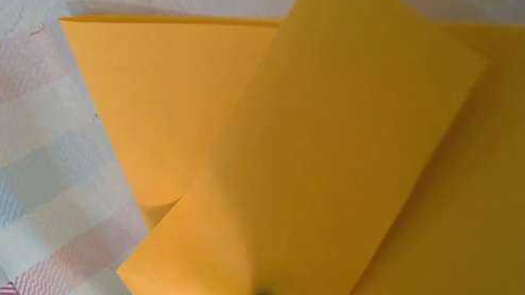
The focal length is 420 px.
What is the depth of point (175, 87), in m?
0.07
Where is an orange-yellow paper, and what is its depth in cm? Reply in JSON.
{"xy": [359, 88], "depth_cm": 4.6}
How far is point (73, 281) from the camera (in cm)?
25.6
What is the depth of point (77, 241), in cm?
18.8
